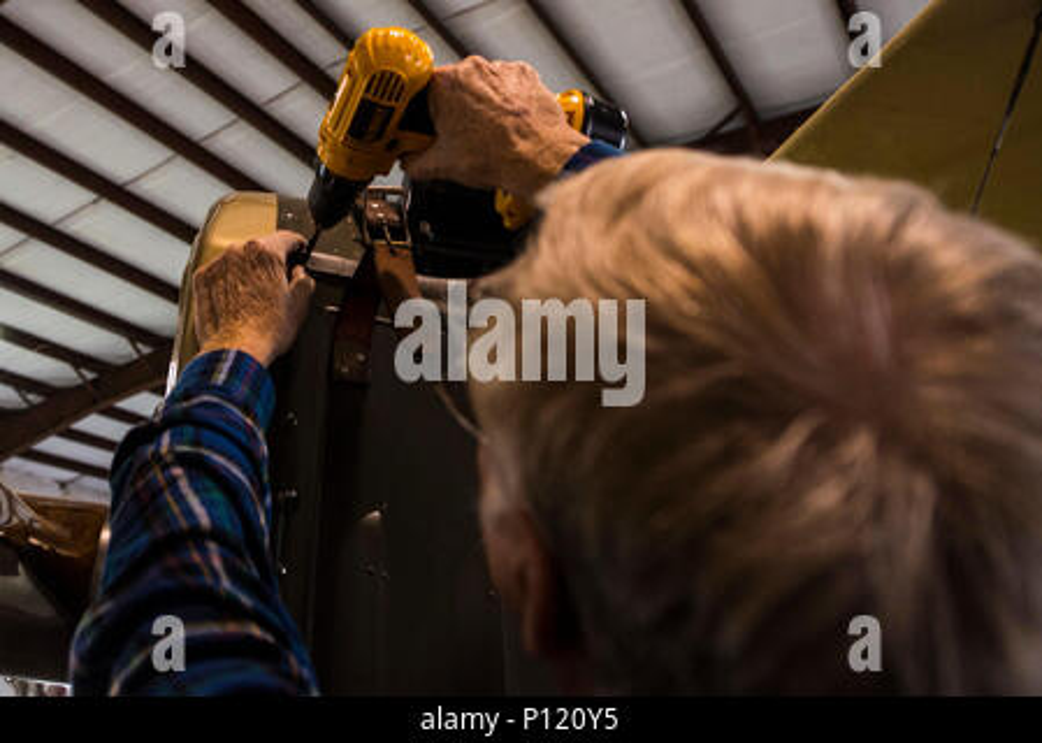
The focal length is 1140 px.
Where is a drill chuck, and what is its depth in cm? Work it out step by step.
Position in the image: (333, 198)
Endpoints: (319, 228), (339, 177)
Span in pixels = sqrt((339 - 319)^2 + (228 - 177)^2) = 55 px
Physical span ≈ 4.6 cm
Distance from the camera = focal length * physical span / span in pixels = 1140 * 4.6 / 55 = 95.3 cm
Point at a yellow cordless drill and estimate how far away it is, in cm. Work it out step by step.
Position in the image: (404, 126)
Endpoints: (319, 135), (623, 112)
Span in pixels = sqrt((623 - 319)^2 + (135 - 112)^2) = 305 px
Physical span ≈ 24.1 cm
Distance from the camera = focal length * physical span / span in pixels = 1140 * 24.1 / 305 = 90.1 cm
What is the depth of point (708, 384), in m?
0.48
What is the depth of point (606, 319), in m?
0.49
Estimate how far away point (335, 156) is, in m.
0.93
